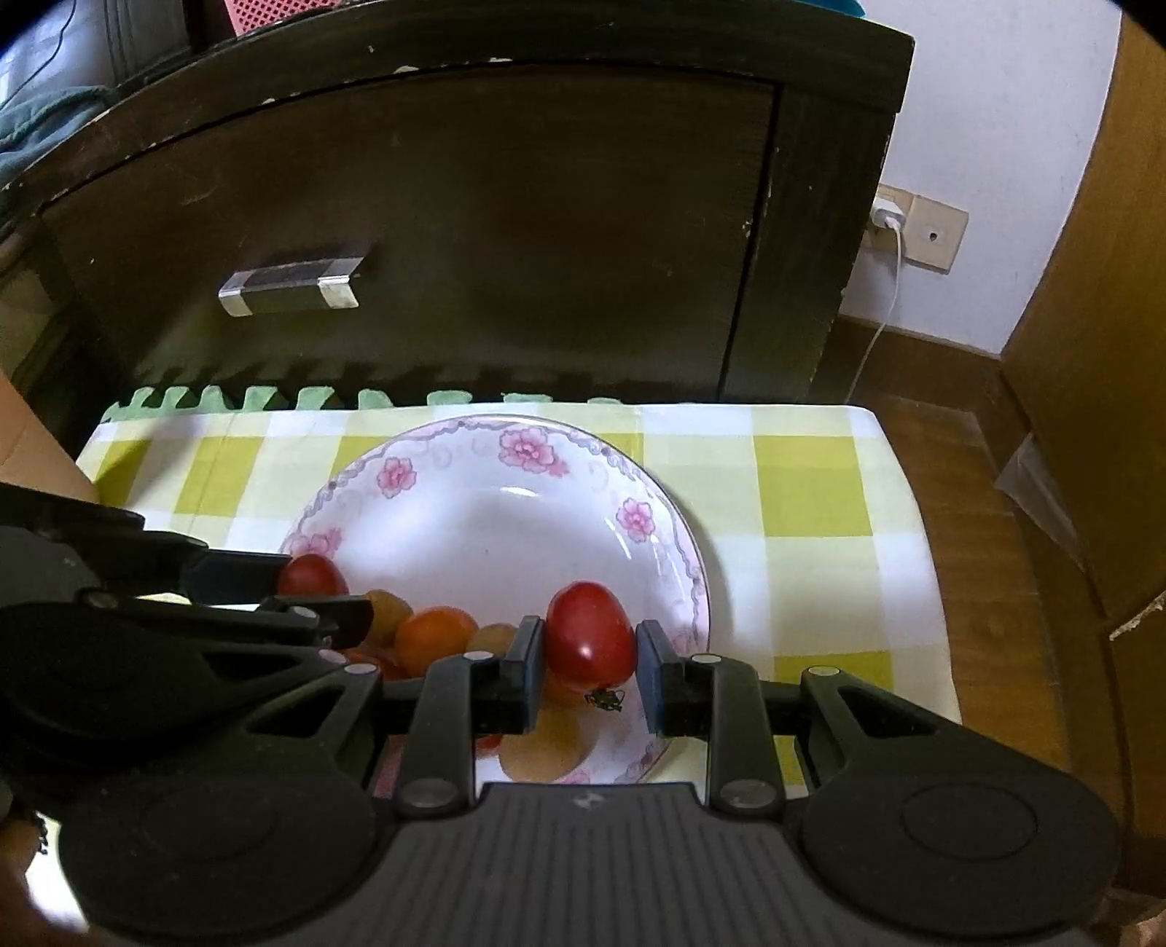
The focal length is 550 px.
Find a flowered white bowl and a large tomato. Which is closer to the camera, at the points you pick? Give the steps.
Flowered white bowl: pixel (483, 514), depth ≈ 24.4 cm
Large tomato: pixel (589, 632), depth ≈ 13.6 cm
Comparison: 13.6 < 24.4
Answer: large tomato
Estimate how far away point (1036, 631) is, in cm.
48.5
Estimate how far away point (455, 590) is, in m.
0.229
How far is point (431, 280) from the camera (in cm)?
24.0
